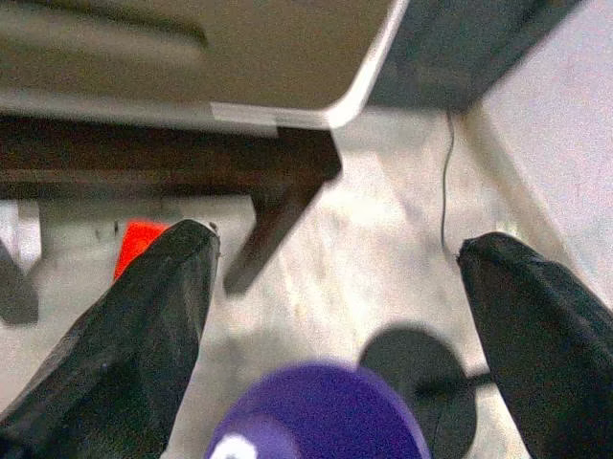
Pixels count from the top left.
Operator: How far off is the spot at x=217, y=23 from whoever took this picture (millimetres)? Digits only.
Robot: 213
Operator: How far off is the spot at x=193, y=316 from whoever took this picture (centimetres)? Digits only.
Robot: 8.3
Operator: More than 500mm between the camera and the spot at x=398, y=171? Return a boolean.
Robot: True
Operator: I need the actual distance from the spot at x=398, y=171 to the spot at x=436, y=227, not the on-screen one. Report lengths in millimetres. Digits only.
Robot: 191
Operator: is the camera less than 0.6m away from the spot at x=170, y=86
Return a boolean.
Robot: True
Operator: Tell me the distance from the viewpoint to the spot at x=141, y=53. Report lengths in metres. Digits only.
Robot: 0.215
